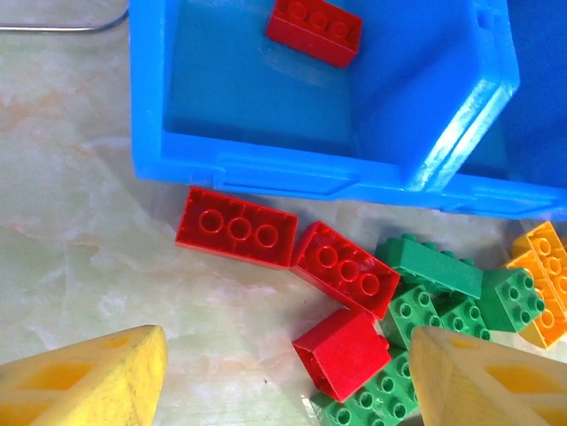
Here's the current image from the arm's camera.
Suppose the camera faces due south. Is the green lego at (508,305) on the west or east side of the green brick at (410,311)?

West

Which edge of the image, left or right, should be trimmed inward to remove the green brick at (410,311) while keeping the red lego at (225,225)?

Right

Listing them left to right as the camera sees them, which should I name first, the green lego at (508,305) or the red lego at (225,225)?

The red lego

